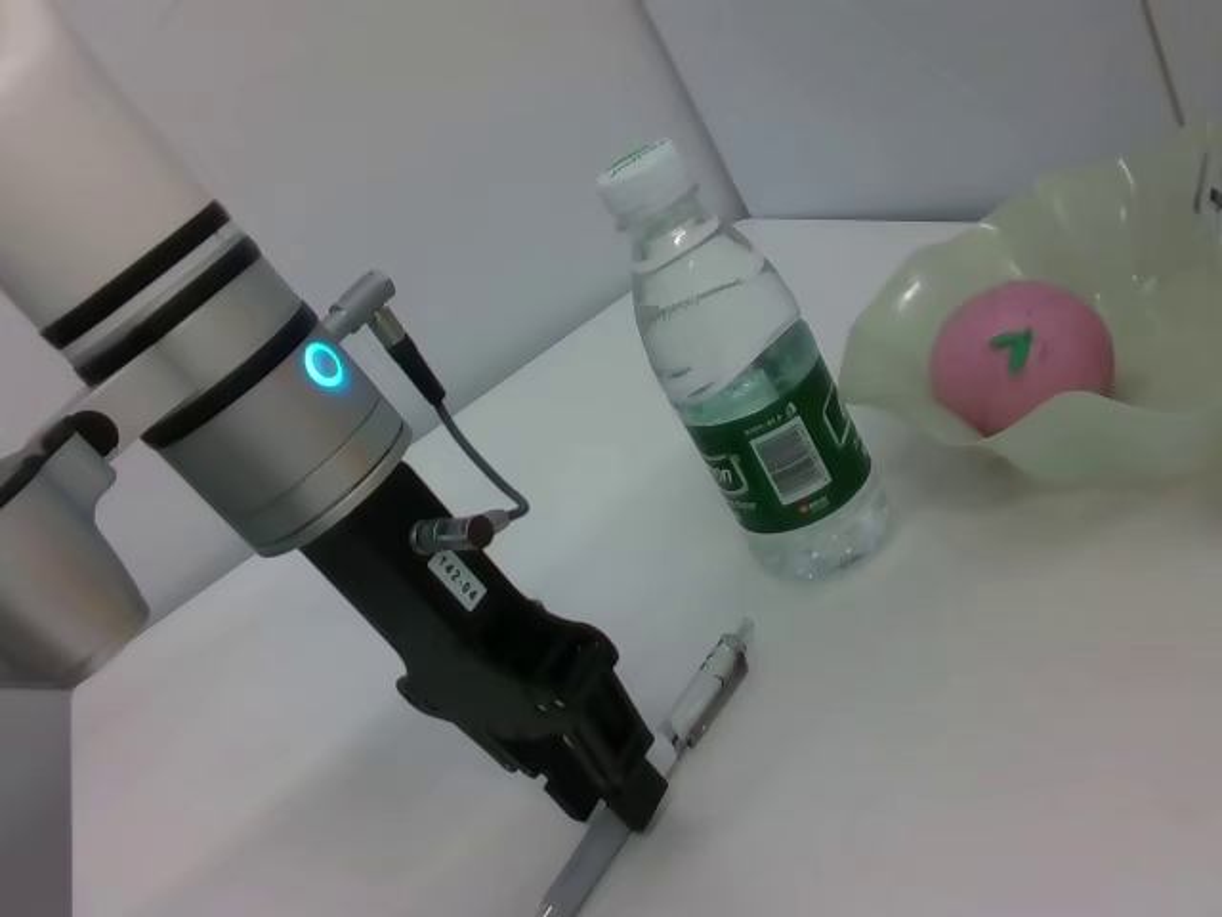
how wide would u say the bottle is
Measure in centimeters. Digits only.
5.8
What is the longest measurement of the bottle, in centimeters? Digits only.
17.7
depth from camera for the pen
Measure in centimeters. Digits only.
42.0
